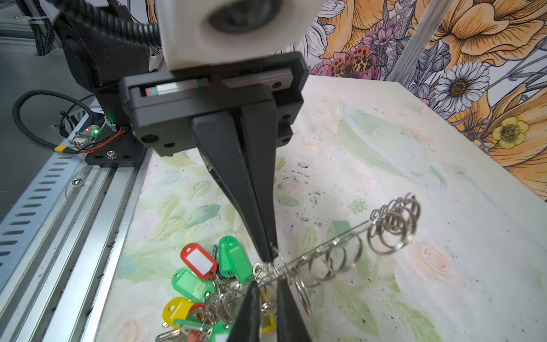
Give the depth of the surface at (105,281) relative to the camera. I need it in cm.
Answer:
19.5 cm.
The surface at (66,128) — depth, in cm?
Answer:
31.4 cm.
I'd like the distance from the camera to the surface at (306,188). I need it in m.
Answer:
0.303 m.
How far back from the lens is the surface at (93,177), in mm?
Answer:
264 mm.
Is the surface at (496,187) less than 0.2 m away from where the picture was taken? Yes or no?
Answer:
No.
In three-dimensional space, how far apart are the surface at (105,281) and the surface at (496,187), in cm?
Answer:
64.2 cm.
